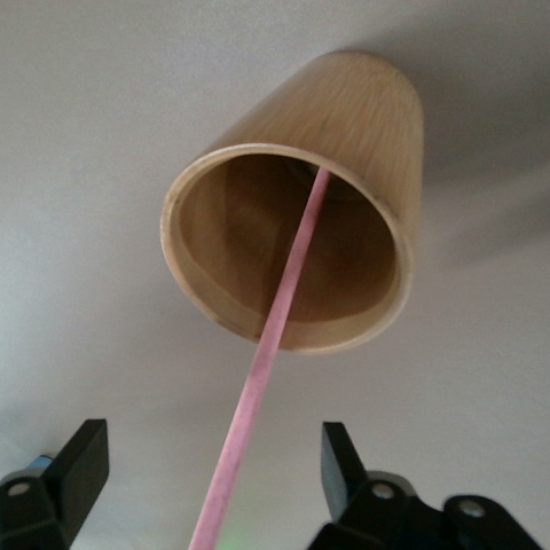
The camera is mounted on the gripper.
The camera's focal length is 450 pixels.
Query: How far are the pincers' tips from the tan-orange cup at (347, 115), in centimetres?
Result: About 12.2cm
